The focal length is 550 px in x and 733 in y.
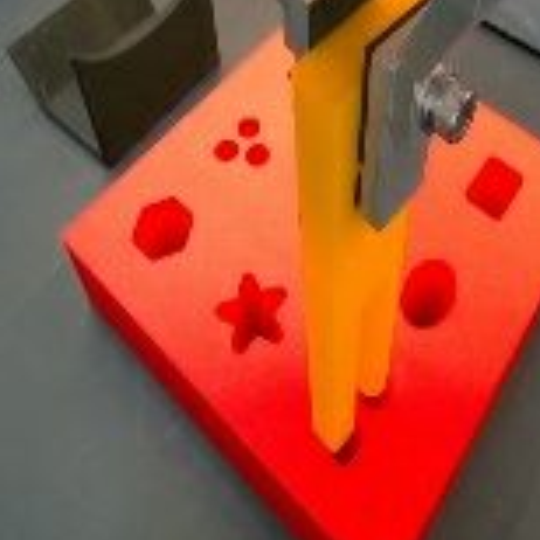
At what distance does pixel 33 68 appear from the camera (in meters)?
0.437

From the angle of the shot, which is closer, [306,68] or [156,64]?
[306,68]

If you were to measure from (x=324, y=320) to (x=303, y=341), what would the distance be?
111 millimetres

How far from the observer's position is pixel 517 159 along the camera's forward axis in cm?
32.9

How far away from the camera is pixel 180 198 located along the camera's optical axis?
1.092ft

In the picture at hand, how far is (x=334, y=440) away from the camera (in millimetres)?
225

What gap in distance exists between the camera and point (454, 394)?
26.2 centimetres

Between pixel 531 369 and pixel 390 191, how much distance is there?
231mm

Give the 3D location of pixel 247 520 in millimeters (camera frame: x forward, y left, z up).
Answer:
(292, 12, -99)

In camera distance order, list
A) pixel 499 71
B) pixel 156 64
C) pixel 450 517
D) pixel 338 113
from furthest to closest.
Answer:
pixel 499 71
pixel 156 64
pixel 450 517
pixel 338 113

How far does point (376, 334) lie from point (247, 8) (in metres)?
0.359

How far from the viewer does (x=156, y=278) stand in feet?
1.007

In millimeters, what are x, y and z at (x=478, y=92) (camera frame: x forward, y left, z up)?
(429, -168, 107)

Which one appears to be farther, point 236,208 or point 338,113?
point 236,208

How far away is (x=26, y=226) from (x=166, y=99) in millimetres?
123

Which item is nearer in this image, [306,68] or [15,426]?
[306,68]

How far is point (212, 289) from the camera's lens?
30.1 centimetres

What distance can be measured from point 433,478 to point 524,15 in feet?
1.124

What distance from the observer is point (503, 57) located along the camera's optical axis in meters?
0.447

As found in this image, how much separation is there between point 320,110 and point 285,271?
0.590 ft

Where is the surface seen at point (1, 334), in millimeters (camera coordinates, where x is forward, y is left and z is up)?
(358, 166, -30)

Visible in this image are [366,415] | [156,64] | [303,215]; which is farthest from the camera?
[156,64]

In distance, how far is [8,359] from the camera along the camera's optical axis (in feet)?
1.144
